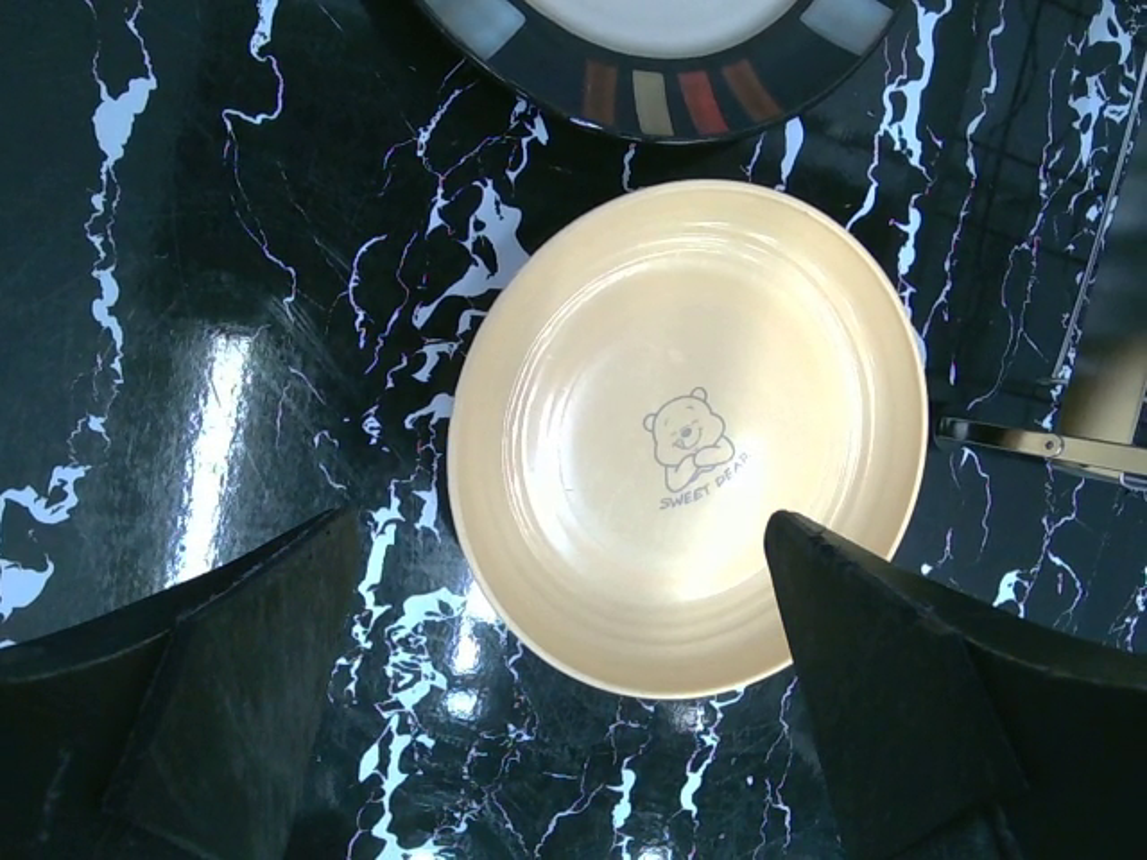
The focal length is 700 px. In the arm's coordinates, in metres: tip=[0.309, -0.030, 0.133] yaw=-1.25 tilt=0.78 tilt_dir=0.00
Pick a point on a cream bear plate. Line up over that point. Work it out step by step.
Cream bear plate: at (690, 430)
Spot straight below the gripper: (483, 451)
Gap right in the picture ≈ 0.088 m
Gap up in the picture ≈ 0.004 m
Picture right, in the arm's axes = (cos(yaw), sin(yaw)) = (cos(-1.25), sin(-1.25)) = (0.315, -0.949)
Picture up, in the arm's axes = (-sin(yaw), cos(yaw)) = (0.949, 0.315)
Move = gap right × picture right + gap up × picture up = 0.088 × (0.315, -0.949) + 0.004 × (0.949, 0.315) = (0.032, -0.082) m
Target = tip + move = (0.309, -0.030) + (0.032, -0.082) = (0.341, -0.112) m
Length of the move = √(0.032² + (-0.082)²) = 0.088 m
Lined up before the move (within 0.02 m)? 0.088 ≥ 0.02, so no
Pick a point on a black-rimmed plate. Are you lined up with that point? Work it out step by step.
Black-rimmed plate: at (664, 81)
Spot straight below the gripper: (483, 451)
Gap right in the picture ≈ 0.065 m
Gap up in the picture ≈ 0.131 m
Picture right, in the arm's axes = (cos(yaw), sin(yaw)) = (cos(-1.25), sin(-1.25)) = (0.315, -0.949)
Picture up, in the arm's axes = (-sin(yaw), cos(yaw)) = (0.949, 0.315)
Move = gap right × picture right + gap up × picture up = 0.065 × (0.315, -0.949) + 0.131 × (0.949, 0.315) = (0.145, -0.020) m
Target = tip + move = (0.309, -0.030) + (0.145, -0.020) = (0.454, -0.050) m
Length of the move = √(0.145² + (-0.020)²) = 0.146 m
Lined up (within 0.02 m)? 0.146 ≥ 0.02, so no
